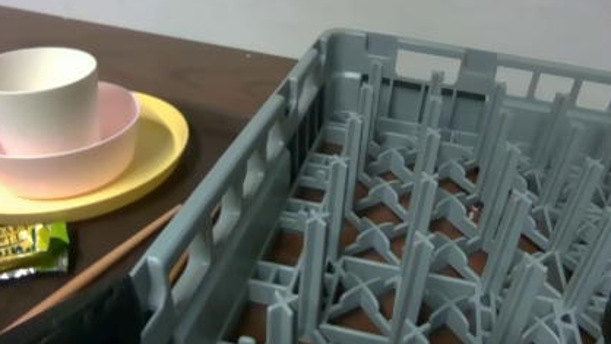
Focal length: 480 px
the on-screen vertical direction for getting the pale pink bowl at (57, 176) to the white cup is up
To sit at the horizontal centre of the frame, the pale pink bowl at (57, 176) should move right.
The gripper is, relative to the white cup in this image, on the right.
